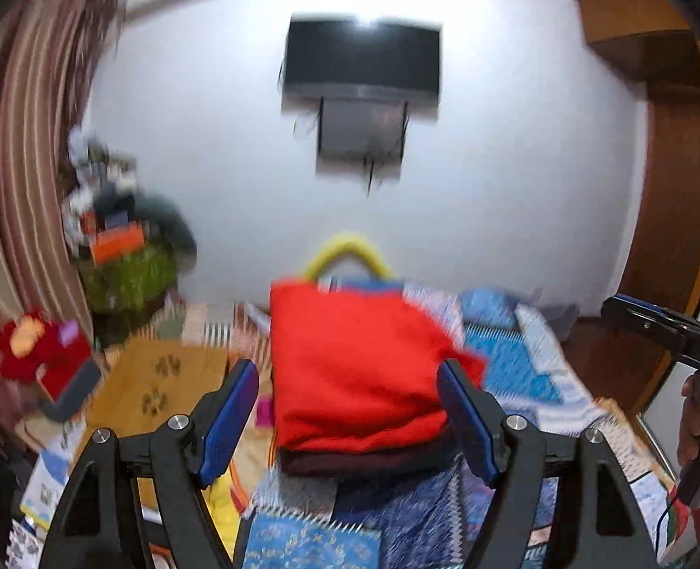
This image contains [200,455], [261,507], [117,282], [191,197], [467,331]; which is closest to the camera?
[200,455]

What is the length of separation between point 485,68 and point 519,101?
245mm

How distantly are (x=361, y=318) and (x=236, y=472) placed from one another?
353 millimetres

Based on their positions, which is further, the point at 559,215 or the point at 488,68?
the point at 559,215

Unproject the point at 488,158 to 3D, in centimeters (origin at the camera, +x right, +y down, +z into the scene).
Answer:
(69.6, -63.4, 125.6)

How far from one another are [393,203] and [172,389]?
47.61 inches

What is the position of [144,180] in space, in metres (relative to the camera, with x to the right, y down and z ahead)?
(-1.130, -0.579, 1.246)

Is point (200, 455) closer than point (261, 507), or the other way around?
point (200, 455)

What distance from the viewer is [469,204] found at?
1369mm

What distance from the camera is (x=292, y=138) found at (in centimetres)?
122.5

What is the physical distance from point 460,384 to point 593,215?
80.14 inches

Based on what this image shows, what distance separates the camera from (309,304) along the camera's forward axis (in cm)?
37.8

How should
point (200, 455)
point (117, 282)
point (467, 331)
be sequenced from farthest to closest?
point (117, 282)
point (467, 331)
point (200, 455)

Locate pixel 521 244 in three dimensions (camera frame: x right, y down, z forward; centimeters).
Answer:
(98.7, -23.0, 146.5)

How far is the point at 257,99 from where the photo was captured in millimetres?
1125

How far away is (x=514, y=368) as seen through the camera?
0.643 metres

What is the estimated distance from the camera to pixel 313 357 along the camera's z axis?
0.296 metres

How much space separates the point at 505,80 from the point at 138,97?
193.0 cm

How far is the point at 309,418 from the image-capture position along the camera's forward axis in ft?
0.809

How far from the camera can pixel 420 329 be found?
1.222 feet

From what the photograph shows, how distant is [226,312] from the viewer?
38.02 inches

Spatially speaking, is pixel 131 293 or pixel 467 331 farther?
pixel 131 293

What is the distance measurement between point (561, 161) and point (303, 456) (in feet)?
5.924
